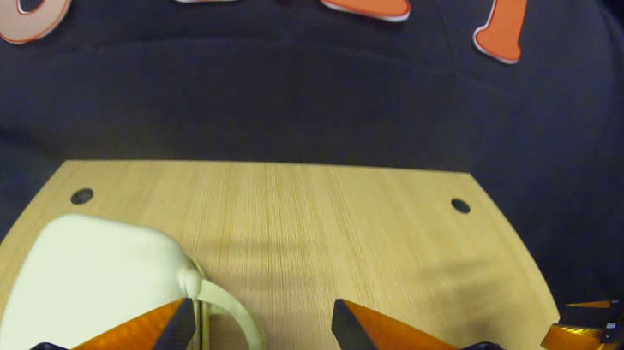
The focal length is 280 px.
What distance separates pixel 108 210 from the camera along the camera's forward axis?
0.37 metres

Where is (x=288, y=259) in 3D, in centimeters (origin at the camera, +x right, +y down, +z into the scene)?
(-2.9, 12.7, 34.6)

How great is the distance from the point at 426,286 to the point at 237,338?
252mm

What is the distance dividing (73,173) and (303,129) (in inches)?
20.19

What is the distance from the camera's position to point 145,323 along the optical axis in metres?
0.10

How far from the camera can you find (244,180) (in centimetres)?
47.9

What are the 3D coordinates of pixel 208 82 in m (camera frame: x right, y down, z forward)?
(-0.144, -0.156, 0.359)

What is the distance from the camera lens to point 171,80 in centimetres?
34.2

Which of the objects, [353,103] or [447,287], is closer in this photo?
[447,287]

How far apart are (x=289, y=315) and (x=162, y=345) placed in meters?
0.21

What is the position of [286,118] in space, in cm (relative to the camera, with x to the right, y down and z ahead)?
(-3.8, -10.2, 42.5)

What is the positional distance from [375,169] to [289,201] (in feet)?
0.69

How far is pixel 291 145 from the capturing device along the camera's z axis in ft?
1.52

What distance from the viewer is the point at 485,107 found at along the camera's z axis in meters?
0.45

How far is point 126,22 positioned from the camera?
25.6 centimetres

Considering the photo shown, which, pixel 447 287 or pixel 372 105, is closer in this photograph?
pixel 447 287

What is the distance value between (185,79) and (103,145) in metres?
0.22

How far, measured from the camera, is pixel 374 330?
4.24 inches

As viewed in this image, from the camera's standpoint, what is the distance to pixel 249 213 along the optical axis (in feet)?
1.38

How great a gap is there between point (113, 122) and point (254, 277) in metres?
0.36
